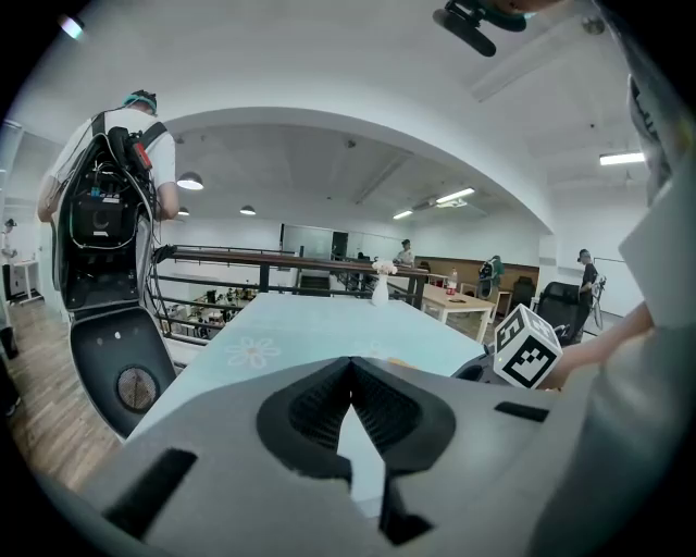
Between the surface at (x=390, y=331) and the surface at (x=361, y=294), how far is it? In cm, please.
Roughly 66.2 centimetres.

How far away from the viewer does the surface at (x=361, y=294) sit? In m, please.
Somewhere near 1.315 metres.

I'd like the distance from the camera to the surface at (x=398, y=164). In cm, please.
About 330.5 centimetres from the camera.

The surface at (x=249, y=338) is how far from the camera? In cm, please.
Approximately 46.7 centimetres.

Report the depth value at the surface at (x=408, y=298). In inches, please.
About 53.7 inches.

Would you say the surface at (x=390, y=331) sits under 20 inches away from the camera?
Nope.

